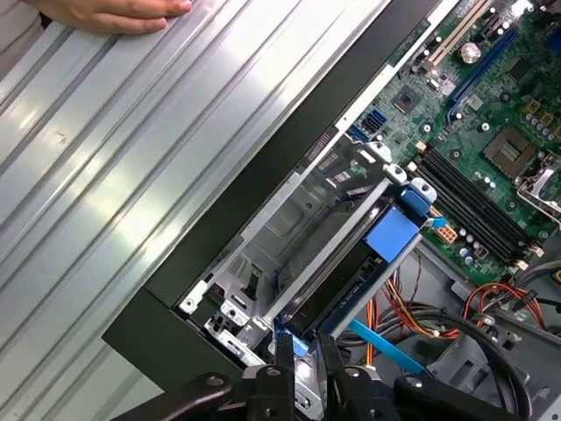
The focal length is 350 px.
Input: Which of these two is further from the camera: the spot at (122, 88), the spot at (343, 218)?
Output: The spot at (122, 88)
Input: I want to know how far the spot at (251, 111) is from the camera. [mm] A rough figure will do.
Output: About 352 millimeters
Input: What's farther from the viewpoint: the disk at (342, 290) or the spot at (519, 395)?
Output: The spot at (519, 395)
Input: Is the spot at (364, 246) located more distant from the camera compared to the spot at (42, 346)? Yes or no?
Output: No
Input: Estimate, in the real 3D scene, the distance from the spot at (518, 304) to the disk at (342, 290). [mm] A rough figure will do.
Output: About 205 millimeters
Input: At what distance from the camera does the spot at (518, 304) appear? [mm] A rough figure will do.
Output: About 302 millimeters
